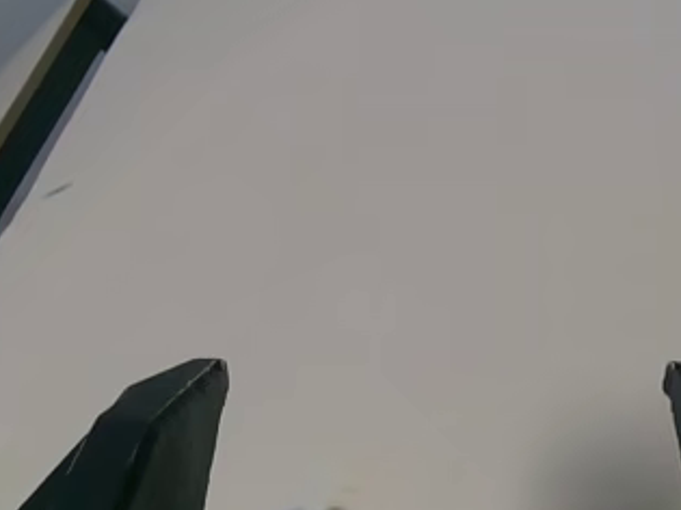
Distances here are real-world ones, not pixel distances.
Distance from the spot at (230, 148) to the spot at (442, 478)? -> 27.6 centimetres
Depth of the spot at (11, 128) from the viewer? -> 124.2 centimetres
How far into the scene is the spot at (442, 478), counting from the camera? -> 18.4 centimetres
